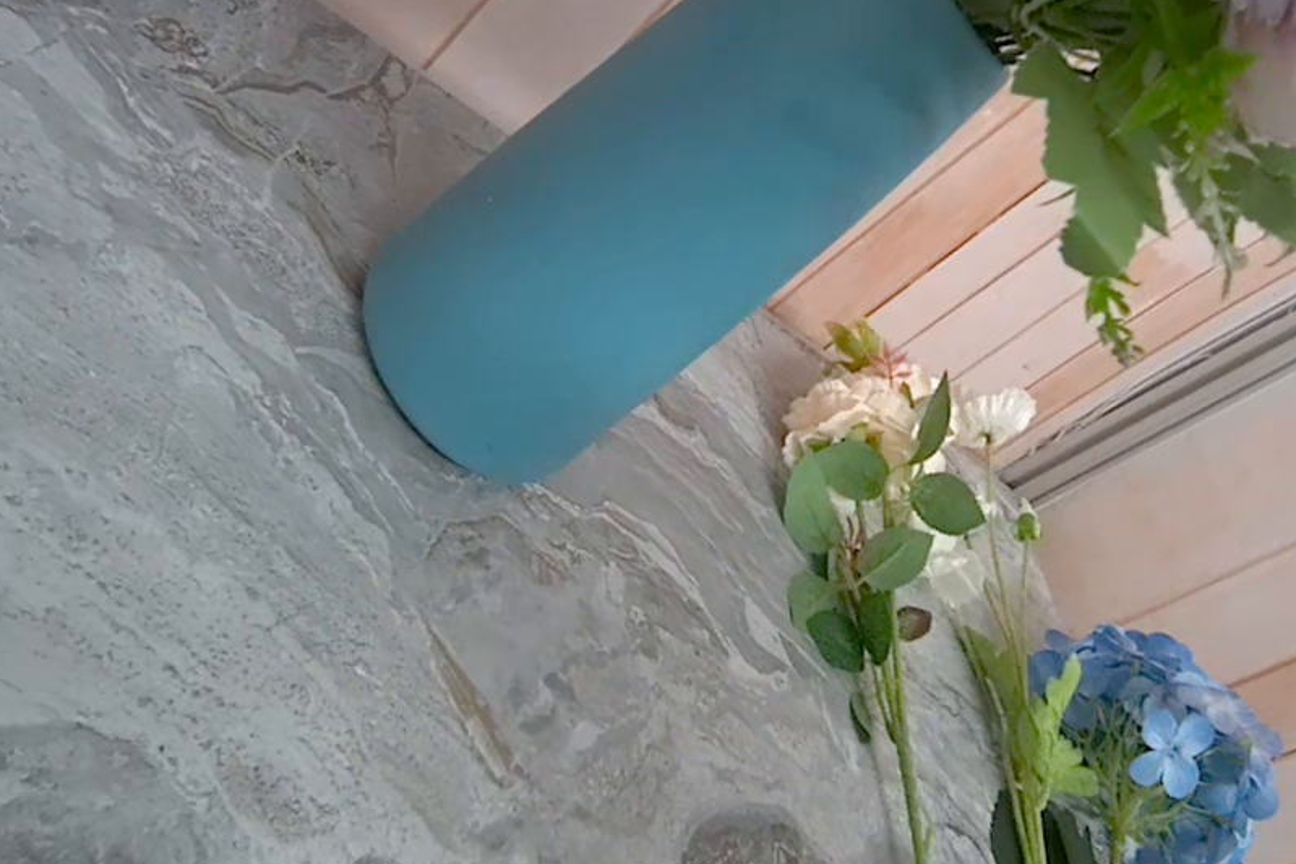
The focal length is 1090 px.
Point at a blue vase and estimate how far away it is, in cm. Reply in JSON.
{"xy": [766, 114], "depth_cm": 30.7}
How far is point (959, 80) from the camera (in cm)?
30.0
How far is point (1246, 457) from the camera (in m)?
0.862
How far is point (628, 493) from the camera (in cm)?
46.3
